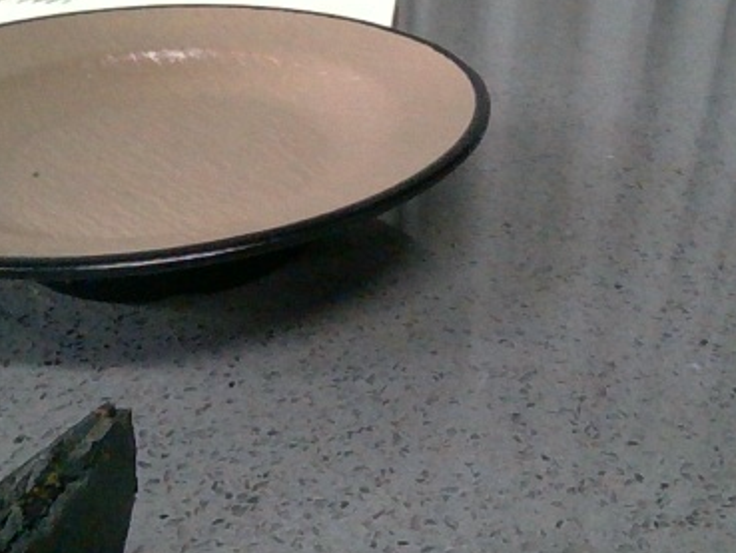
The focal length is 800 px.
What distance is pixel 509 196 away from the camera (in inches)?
12.35

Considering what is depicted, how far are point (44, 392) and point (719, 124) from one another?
325 mm

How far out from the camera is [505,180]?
1.071 feet

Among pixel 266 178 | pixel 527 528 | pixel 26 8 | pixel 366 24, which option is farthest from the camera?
pixel 26 8

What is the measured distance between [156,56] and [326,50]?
0.08m

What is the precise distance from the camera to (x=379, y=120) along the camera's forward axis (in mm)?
293

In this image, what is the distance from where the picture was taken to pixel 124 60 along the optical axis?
344 mm

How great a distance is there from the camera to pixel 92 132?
0.31m

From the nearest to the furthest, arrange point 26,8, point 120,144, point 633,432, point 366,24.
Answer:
1. point 633,432
2. point 120,144
3. point 366,24
4. point 26,8

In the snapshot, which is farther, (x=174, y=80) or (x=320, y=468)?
(x=174, y=80)

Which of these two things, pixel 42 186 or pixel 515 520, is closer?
pixel 515 520

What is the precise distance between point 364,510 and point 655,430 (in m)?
0.08

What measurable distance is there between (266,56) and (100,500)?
278mm

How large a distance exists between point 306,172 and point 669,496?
0.15m

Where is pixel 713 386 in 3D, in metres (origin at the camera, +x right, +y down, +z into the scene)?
(0.094, 0.030, 0.215)

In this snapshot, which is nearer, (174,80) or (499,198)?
(499,198)

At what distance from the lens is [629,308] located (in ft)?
0.81

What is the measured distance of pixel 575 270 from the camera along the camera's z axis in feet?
0.87

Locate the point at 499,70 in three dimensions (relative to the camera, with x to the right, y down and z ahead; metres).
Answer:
(0.075, -0.117, 0.449)

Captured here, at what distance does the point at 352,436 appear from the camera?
198 mm

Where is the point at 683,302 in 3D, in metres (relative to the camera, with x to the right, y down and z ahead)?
(0.100, 0.008, 0.250)

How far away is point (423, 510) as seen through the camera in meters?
0.18

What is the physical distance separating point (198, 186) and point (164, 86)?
0.09 metres
